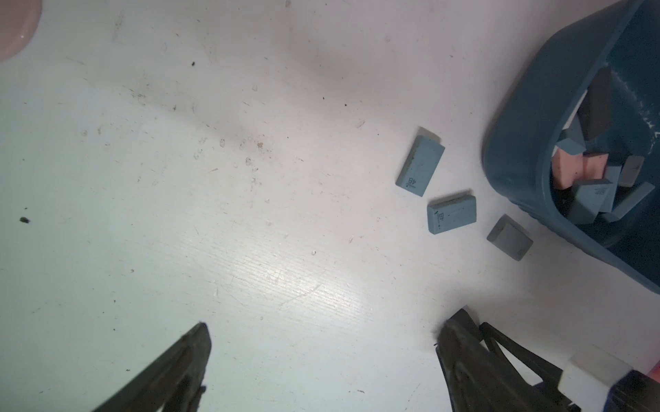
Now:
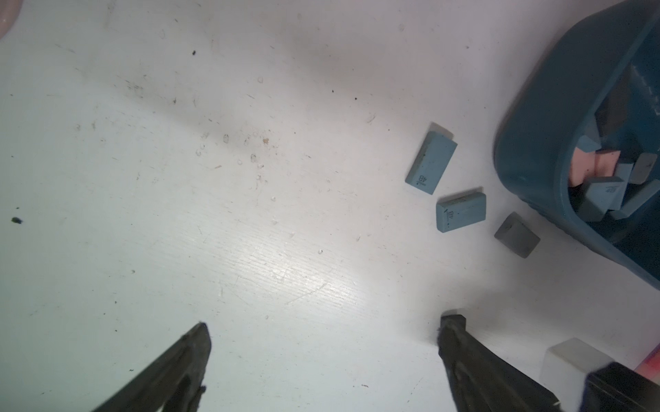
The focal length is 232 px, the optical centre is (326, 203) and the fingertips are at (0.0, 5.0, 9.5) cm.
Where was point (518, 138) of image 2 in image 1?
[503, 141]
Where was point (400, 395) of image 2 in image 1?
[398, 402]
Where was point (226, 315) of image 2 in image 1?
[221, 316]
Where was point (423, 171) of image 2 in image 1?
[412, 173]
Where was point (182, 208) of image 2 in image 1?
[180, 209]
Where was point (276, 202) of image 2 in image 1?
[270, 204]
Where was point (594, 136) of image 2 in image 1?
[578, 139]
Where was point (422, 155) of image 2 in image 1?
[411, 158]
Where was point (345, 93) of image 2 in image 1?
[336, 100]
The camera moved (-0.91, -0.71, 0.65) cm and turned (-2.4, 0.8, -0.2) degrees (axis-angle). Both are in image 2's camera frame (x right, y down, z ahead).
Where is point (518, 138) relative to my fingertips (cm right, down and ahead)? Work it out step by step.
Match in image 1: (503, 141)
Lens distortion: small
With the camera's turn undone = (503, 141) rotated by (2.4, -0.8, 0.2) degrees = (500, 132)
Shift in x = 500 - 518 = -18 px
Pixels from centre = 500 - 326 = 174 px
Depth = (focal length * move right - pixels from centre * move ahead) / shift = (232 * (-0.91) - 174 * 0.65) / (-18) = (-211.12 - 113.1) / (-18) = -324.22 / (-18) = 18.0 cm
Right of the camera ~ 14.9 cm
Down from the camera ~ -4.7 cm
Offset = (right, down, depth) - fingertips = (14.9, -4.7, 18.0) - (0.0, 5.0, 9.5) = (14.9, -9.7, 8.5) cm
Between the fingers? no
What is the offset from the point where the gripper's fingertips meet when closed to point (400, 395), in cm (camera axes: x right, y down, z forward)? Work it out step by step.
Match in image 1: (398, 402)
Lens distortion: small, but non-square pixels can throw off triangulation
Depth by eye ~ 28.0 cm
Right of the camera ~ 9.0 cm
Down from the camera ~ 21.8 cm
Offset = (right, down, depth) - fingertips = (9.0, 21.8, 28.0) - (0.0, 5.0, 9.5) = (9.0, 16.8, 18.5) cm
Between the fingers? no
